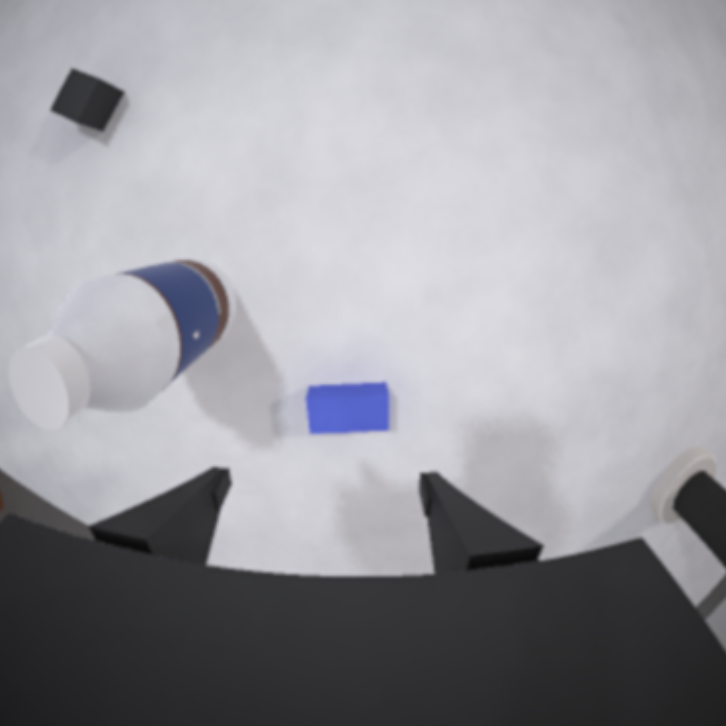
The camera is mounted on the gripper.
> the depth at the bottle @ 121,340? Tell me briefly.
The camera sees the bottle @ 121,340 at a depth of 121 millimeters.
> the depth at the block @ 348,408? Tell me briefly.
The camera sees the block @ 348,408 at a depth of 239 millimeters.
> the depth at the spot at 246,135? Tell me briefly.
The camera sees the spot at 246,135 at a depth of 200 millimeters.
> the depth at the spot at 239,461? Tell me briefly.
The camera sees the spot at 239,461 at a depth of 275 millimeters.
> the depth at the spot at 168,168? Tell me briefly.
The camera sees the spot at 168,168 at a depth of 204 millimeters.
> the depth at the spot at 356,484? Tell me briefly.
The camera sees the spot at 356,484 at a depth of 284 millimeters.
